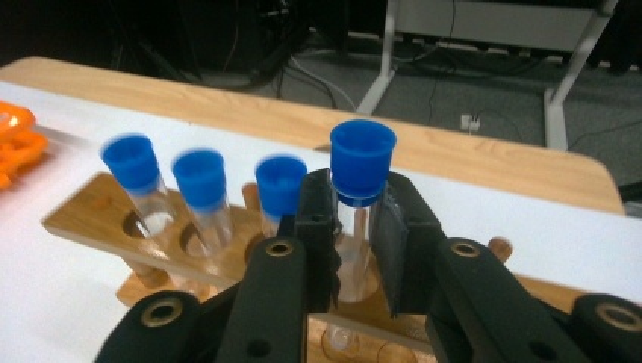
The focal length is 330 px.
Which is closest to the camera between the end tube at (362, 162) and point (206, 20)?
the end tube at (362, 162)
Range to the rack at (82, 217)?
~5.7 inches
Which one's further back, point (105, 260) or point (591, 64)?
point (591, 64)
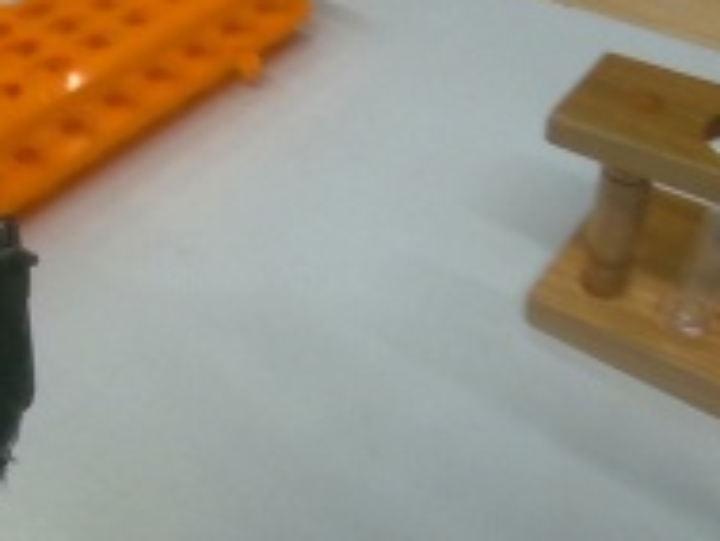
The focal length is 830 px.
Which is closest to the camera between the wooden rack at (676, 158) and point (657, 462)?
the wooden rack at (676, 158)
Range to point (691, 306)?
~9.4 inches
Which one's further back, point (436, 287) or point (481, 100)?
point (481, 100)
